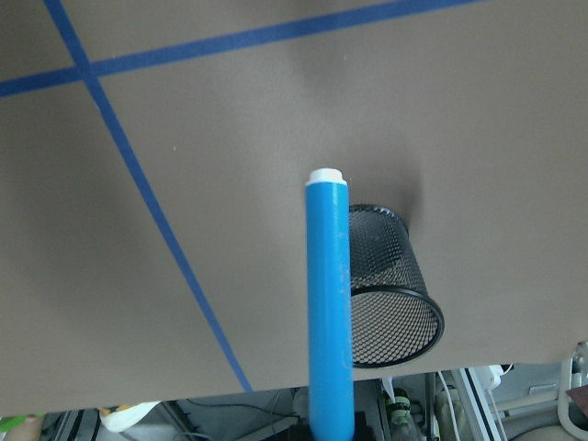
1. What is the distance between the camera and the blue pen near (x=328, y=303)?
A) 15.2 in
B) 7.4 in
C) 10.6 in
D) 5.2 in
D
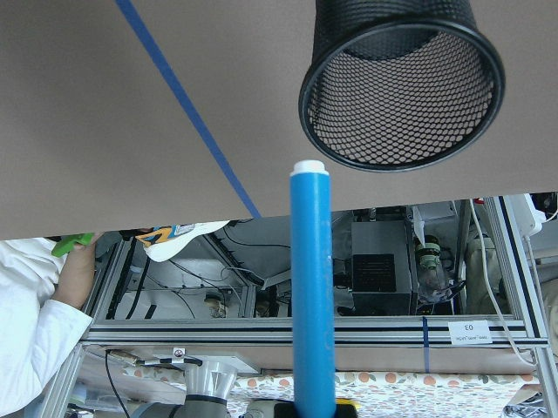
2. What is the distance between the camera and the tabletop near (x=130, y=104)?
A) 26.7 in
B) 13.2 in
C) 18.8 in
B
